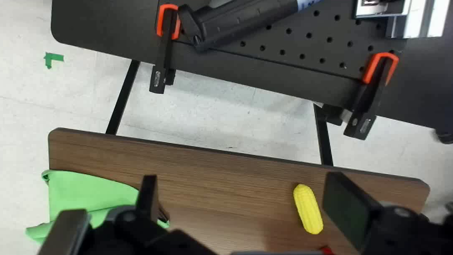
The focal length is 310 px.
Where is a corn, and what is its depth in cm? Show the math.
Position in the image: (308, 208)
Endpoints: (299, 183), (316, 234)
Size in pixels = √((316 − 299)² + (234 − 183)²) = 54 px
Actual size ≈ 9.2 cm
Depth = focal length × actual size / size in pixels = 310 × 9.2 / 54 = 52.8 cm
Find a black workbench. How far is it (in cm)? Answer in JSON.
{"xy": [282, 83], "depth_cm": 44.5}
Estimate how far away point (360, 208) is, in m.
0.13
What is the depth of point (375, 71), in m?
0.41
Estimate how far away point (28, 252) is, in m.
1.67
